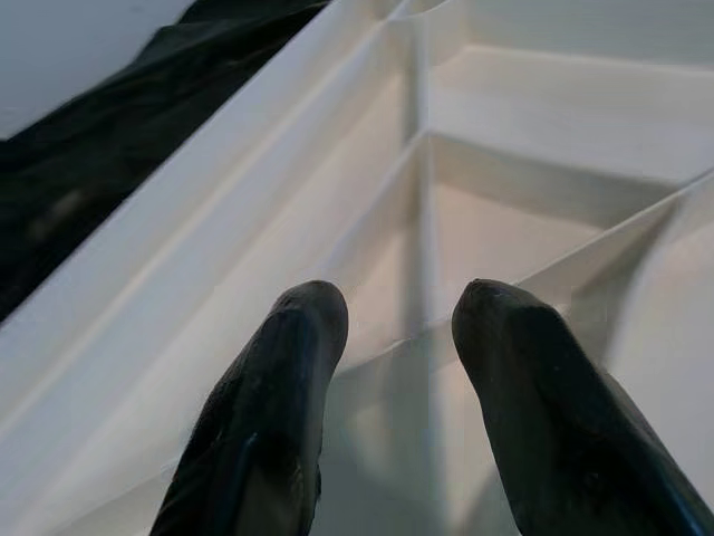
the spot at (x=259, y=408) z distance from camera (mm): 62
proximity winner the spot at (x=126, y=404) vs the spot at (x=287, y=402): spot at (x=287, y=402)
the spot at (x=692, y=195) range from camera (mm): 139
camera-to-spot at (x=615, y=399) distance (mm): 60
the spot at (x=475, y=241) z distance from camera (mm): 157
real distance the spot at (x=615, y=399) to the spot at (x=475, y=241) (mm): 101
